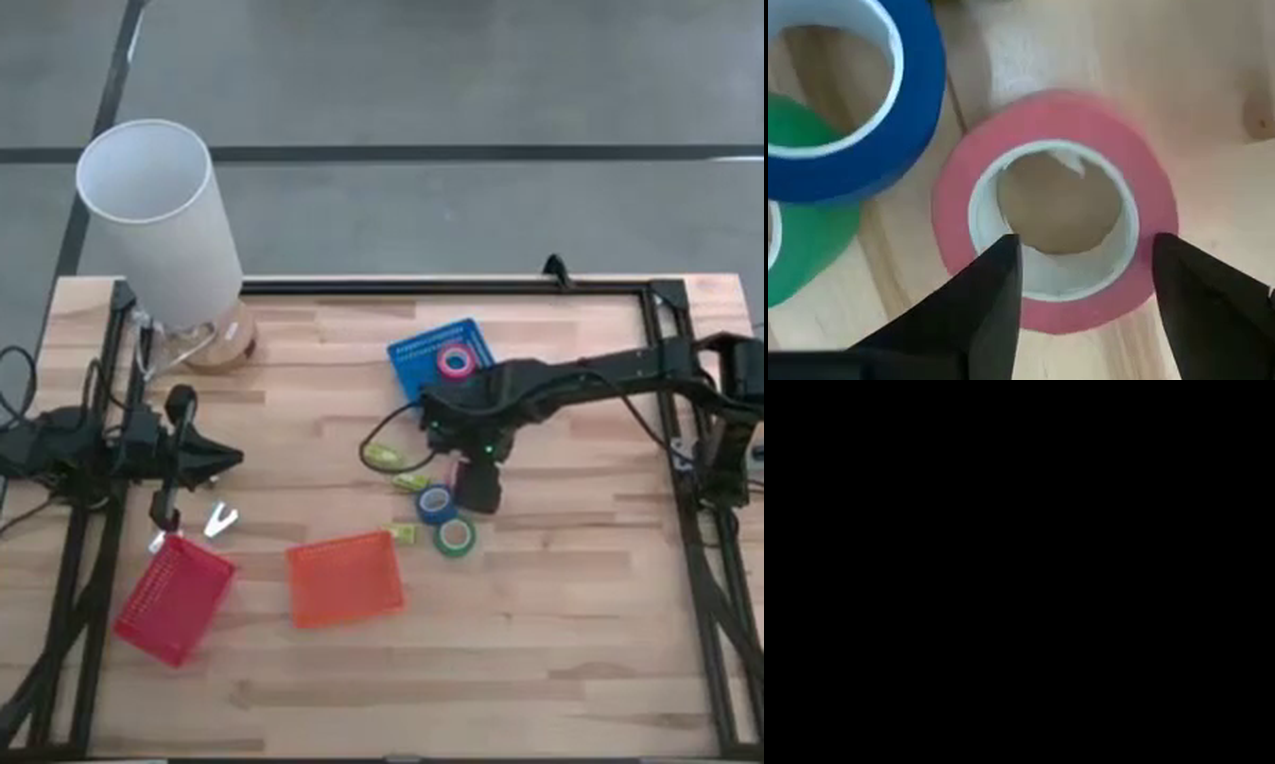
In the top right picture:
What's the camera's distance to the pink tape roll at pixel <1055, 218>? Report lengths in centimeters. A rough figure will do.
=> Roughly 14 cm
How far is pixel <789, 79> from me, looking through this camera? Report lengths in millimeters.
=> Roughly 140 mm
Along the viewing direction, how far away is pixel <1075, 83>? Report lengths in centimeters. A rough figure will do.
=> Roughly 13 cm
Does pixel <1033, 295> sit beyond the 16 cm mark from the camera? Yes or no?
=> No
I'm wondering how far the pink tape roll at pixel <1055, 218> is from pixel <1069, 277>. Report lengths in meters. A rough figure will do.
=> Roughly 0.02 m
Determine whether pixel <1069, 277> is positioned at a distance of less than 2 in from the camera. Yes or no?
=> No
